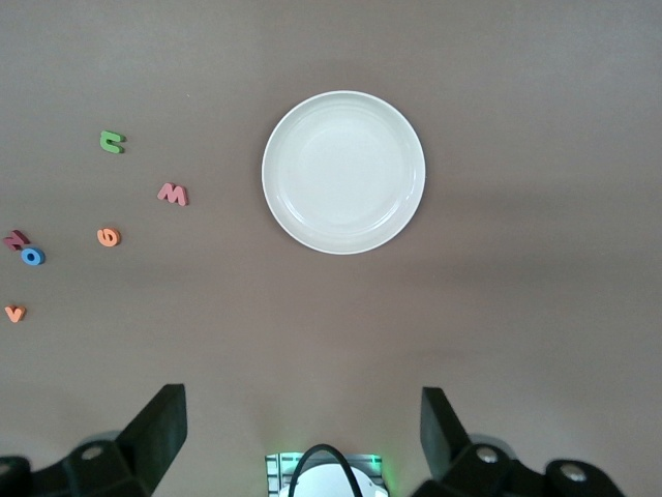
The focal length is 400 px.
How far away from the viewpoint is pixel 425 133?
1.611ft

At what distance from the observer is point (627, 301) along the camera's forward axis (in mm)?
567

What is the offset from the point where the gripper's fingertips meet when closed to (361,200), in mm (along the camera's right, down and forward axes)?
(47, -124, 353)

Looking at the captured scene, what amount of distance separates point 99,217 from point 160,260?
9.6cm

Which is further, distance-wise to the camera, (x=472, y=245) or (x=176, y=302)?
(x=176, y=302)

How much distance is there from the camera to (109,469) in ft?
0.33

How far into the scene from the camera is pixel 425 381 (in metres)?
0.62

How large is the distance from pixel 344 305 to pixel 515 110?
335 millimetres

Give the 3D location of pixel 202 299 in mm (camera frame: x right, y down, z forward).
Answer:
(-189, 71, 574)

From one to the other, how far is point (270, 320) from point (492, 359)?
1.113 feet

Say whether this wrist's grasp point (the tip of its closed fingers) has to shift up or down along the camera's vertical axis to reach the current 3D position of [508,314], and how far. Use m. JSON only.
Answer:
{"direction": "down", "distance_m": 0.033}

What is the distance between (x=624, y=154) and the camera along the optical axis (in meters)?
0.50

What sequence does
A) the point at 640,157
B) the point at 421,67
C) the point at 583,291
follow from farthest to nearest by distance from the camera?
the point at 583,291, the point at 640,157, the point at 421,67

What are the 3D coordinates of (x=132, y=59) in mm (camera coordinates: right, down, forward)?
(-236, -224, 466)

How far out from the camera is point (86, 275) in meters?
0.56

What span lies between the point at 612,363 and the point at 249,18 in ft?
2.28

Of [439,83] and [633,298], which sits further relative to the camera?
[633,298]

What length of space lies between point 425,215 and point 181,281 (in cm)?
34.9

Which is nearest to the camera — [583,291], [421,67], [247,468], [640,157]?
[421,67]

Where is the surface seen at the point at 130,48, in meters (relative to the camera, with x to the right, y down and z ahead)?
(-0.236, -0.235, 0.462)

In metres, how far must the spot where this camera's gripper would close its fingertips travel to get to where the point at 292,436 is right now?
0.56

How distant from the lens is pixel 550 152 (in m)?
0.50

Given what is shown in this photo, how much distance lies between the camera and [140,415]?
0.411ft

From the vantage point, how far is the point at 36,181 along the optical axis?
517 millimetres

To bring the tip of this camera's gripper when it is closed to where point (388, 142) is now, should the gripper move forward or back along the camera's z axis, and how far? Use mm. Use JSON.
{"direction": "forward", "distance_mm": 325}

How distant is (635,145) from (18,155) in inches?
30.67

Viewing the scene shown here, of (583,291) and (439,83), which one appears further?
(583,291)
